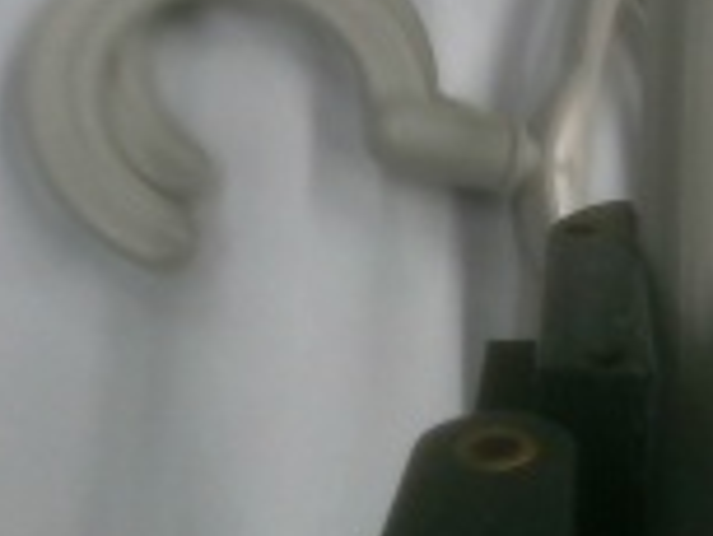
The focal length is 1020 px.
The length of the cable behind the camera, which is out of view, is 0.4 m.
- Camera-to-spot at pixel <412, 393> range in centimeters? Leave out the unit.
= 19.0
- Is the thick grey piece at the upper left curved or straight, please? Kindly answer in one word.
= Curved
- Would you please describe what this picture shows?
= A blurry close-up shows a curved grey piece in front of a pale background, with dark gripper parts at the lower right.
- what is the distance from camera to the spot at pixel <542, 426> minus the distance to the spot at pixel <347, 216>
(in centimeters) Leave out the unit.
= -12.2
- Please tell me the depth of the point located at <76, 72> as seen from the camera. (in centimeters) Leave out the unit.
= 18.0
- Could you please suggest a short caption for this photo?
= Curved grey object near dark gripper parts
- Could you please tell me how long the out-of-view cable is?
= The cable is 0.4 m long.
